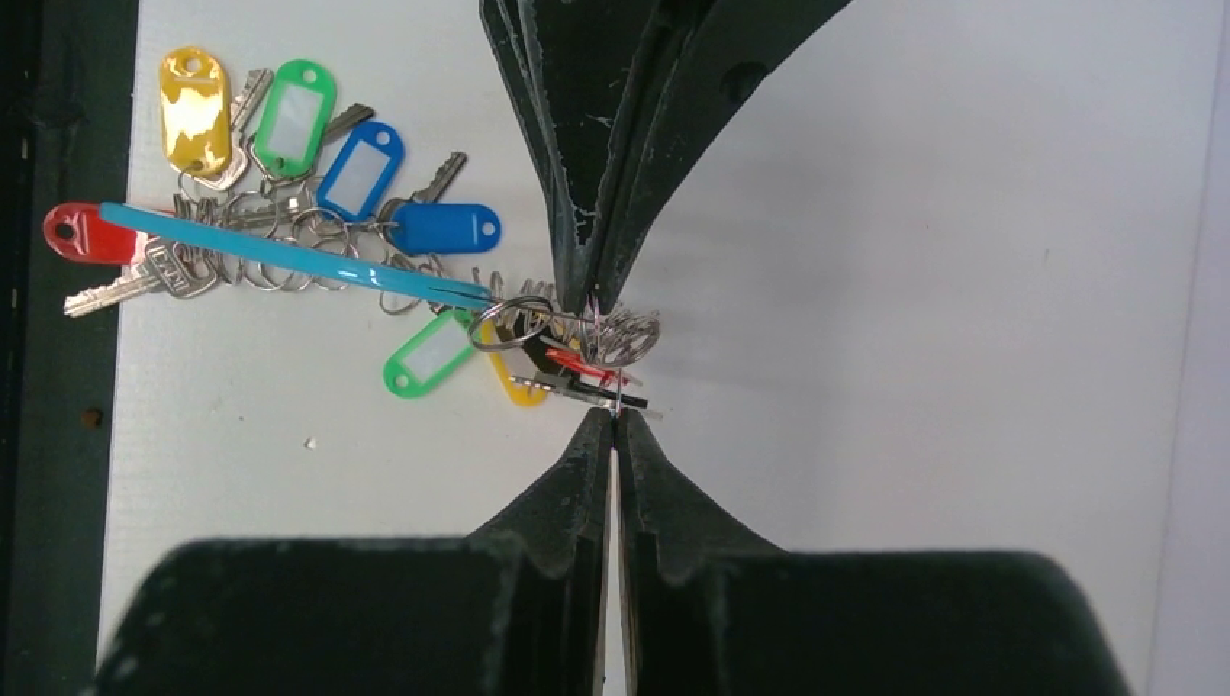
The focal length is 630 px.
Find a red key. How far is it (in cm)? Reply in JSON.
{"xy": [87, 239], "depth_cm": 23.6}
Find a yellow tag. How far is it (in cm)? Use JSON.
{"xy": [193, 90], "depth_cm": 24.4}
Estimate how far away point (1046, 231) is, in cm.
43.3
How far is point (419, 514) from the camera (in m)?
0.286
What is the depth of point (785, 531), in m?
0.364
